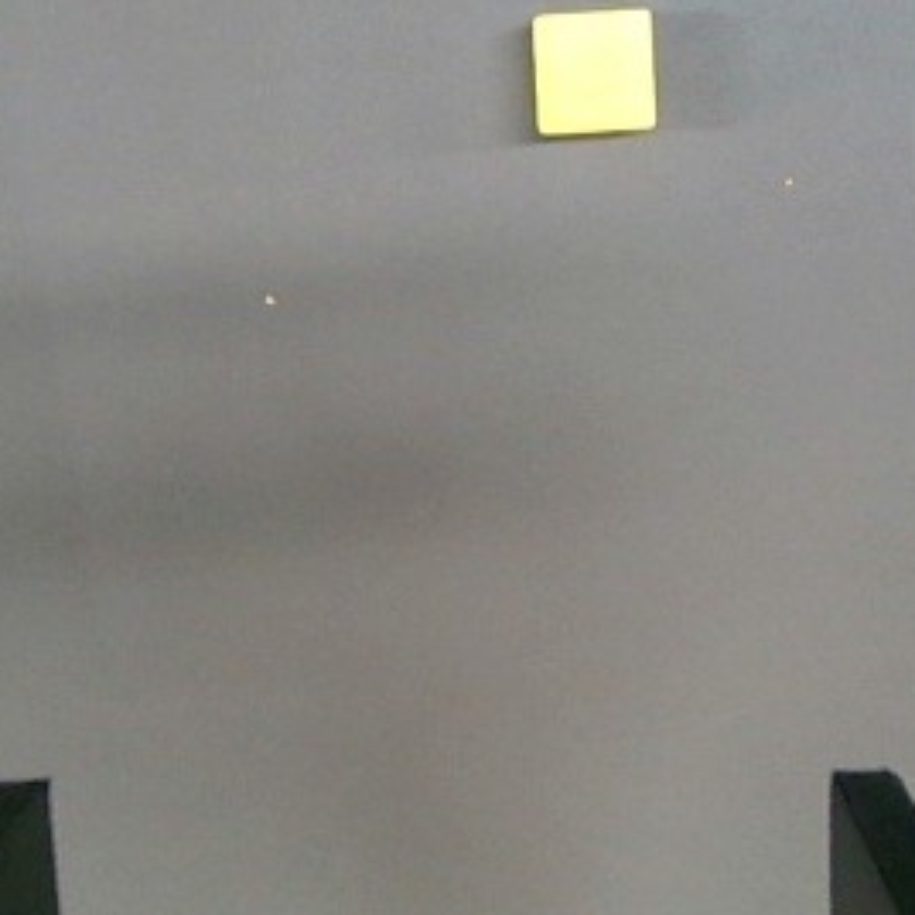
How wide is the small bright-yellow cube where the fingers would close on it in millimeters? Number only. 51
